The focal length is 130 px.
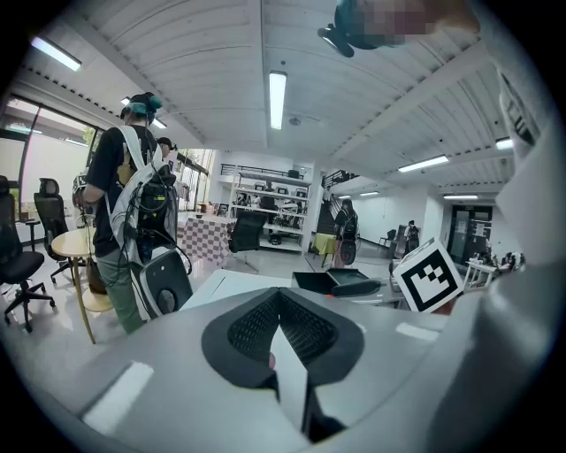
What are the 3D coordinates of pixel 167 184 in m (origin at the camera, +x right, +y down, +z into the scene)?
(-0.537, -0.191, 0.521)

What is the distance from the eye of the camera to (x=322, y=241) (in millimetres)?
2722

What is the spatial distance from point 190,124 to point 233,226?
113.45 inches

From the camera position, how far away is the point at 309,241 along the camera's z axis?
3553mm

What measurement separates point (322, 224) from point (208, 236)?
14.593ft

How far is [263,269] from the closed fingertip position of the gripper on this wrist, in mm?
2265

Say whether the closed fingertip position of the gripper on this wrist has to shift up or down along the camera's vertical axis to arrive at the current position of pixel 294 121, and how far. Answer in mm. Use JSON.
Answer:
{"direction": "up", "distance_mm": 1695}

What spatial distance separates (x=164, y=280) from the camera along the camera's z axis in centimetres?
64.3

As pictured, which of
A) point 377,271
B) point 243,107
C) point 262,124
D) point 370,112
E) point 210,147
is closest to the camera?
point 370,112

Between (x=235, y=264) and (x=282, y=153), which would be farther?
(x=282, y=153)

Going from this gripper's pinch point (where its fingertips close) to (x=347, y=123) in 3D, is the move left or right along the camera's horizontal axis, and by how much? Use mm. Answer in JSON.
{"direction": "right", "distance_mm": 1263}

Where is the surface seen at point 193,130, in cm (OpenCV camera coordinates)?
(-215.1, -234.7, 260.3)

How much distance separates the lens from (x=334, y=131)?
7.693ft

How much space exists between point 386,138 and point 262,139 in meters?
2.852

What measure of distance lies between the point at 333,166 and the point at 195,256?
12.883ft

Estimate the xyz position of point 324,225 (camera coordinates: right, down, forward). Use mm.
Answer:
(1809, 44, 5243)

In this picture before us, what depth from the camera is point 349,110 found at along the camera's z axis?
165.2 cm

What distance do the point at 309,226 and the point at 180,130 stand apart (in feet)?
13.851

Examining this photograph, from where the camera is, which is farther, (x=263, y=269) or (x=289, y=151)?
(x=289, y=151)

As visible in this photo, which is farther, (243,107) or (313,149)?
(313,149)

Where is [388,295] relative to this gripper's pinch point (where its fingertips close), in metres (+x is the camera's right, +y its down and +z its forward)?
(0.141, 0.043, 0.029)

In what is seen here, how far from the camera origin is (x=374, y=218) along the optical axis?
4798mm

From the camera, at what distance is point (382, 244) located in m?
4.406

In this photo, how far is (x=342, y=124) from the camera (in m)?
2.062

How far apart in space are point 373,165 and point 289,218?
300.6 centimetres

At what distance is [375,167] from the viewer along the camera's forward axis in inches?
132.69

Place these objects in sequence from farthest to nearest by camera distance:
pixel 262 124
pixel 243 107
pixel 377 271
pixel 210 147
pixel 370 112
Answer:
pixel 210 147 > pixel 377 271 > pixel 262 124 > pixel 243 107 > pixel 370 112
